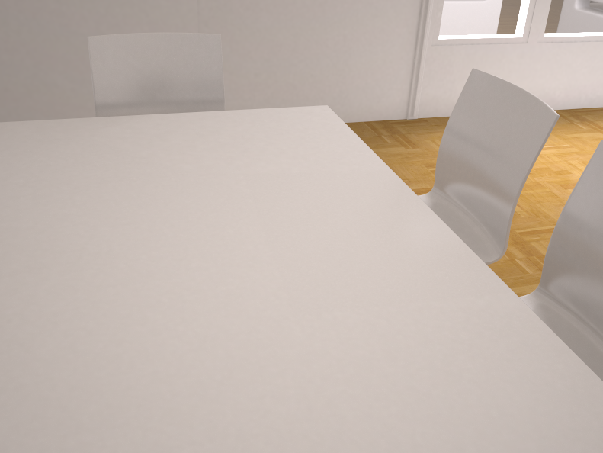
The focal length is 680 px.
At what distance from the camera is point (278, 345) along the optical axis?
1.27 metres

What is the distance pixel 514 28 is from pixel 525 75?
1.13 ft

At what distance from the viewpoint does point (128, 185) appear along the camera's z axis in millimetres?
1826

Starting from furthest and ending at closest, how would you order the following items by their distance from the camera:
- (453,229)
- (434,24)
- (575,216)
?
(434,24) → (453,229) → (575,216)

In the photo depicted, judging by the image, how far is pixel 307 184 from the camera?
6.19ft

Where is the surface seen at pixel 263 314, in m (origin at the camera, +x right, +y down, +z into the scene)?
(-0.08, 0.18, 1.35)

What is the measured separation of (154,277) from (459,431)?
0.71 m

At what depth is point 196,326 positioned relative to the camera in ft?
4.30

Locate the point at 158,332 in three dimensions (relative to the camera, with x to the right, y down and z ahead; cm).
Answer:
(-27, 20, 129)

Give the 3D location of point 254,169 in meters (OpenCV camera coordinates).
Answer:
(-0.14, -0.16, 1.96)

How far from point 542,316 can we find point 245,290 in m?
0.90

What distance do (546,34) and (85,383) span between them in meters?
4.32

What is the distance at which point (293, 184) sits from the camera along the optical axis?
6.19 ft

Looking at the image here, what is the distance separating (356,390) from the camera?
46.2 inches

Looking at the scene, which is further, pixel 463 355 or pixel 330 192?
pixel 330 192

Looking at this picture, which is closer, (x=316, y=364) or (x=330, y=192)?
(x=316, y=364)

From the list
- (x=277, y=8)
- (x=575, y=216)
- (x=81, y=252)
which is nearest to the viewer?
(x=81, y=252)

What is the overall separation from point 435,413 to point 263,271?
52 centimetres

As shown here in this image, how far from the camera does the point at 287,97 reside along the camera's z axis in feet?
13.8

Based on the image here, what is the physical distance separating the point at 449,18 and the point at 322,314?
347 centimetres

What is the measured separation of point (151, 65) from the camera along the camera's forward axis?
248 cm

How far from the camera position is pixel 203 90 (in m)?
2.54
